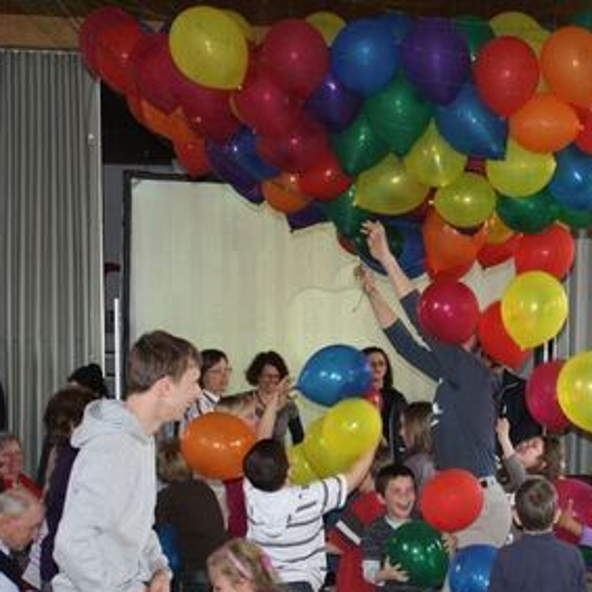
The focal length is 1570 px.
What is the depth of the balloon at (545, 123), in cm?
570.3
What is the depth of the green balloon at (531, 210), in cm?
625.8
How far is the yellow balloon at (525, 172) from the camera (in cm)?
587.9
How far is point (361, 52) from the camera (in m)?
5.70
